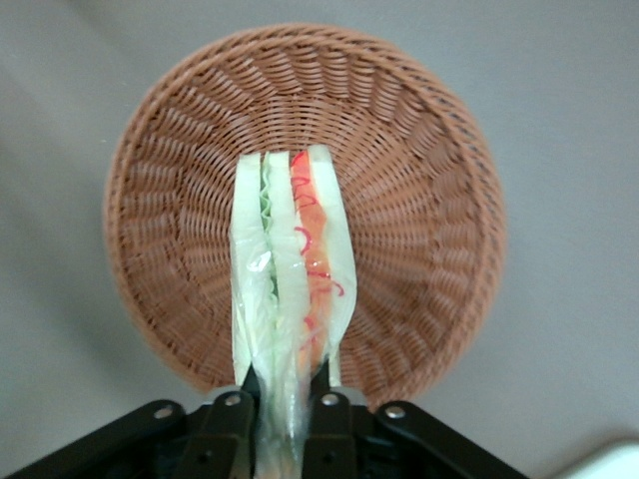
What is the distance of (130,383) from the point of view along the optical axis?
0.384 meters

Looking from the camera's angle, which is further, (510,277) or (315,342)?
(510,277)

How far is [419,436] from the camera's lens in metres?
0.098

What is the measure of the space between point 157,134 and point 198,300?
14.1 cm

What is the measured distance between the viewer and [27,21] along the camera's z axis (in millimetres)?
326

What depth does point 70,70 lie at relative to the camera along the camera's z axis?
33.0 centimetres

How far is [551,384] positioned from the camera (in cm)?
33.3

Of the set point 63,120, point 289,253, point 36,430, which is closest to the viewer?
point 289,253

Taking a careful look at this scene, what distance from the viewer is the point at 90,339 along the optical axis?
0.379m

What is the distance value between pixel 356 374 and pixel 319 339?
19.7 centimetres

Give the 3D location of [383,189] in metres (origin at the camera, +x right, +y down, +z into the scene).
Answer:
(0.048, -0.043, 0.301)

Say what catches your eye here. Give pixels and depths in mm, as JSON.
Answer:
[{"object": "sandwich", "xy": [290, 289], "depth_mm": 139}]

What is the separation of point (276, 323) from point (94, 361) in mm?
339

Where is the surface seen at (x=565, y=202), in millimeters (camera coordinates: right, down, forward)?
(192, -34, 304)

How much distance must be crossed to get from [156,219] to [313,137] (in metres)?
0.145

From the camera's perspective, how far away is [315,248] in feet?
0.483

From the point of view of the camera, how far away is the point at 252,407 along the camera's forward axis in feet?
0.378

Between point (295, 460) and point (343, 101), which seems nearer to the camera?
point (295, 460)
